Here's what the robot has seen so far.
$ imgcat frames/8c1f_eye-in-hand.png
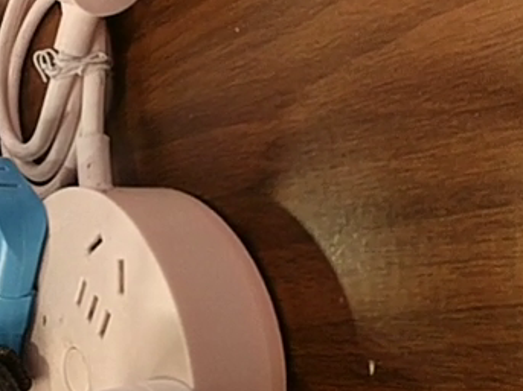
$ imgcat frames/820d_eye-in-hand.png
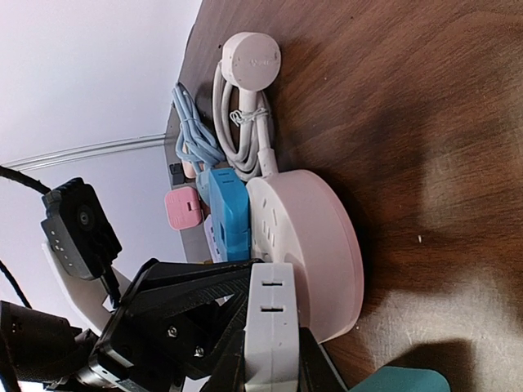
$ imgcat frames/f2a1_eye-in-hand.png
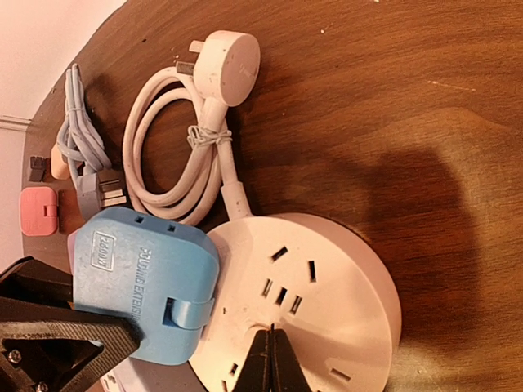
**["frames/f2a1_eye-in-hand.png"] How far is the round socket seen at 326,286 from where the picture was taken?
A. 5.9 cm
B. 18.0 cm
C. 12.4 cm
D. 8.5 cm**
D

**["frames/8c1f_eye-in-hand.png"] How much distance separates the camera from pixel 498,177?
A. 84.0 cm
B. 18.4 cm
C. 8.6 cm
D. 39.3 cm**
C

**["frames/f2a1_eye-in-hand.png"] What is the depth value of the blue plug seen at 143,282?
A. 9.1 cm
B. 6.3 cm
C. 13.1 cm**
A

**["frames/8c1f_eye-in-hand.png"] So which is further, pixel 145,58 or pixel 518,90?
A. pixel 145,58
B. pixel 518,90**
A

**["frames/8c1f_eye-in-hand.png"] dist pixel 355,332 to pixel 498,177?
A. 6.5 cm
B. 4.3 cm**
B

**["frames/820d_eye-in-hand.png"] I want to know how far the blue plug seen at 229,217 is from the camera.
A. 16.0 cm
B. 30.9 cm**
A

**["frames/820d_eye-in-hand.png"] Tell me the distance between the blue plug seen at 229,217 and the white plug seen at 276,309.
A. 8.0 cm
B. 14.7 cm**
A

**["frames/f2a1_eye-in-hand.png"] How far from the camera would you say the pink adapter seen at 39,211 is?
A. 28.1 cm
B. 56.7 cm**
A

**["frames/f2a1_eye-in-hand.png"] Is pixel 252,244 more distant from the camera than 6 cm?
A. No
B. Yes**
B

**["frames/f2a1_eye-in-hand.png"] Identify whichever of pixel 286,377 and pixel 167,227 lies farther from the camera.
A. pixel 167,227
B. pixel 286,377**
A

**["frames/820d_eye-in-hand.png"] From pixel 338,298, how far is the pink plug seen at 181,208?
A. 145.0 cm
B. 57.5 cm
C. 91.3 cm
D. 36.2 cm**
D

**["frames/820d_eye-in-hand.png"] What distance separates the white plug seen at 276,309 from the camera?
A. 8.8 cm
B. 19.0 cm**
A

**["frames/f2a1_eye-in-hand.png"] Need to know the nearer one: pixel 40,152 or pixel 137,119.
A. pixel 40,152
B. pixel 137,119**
B

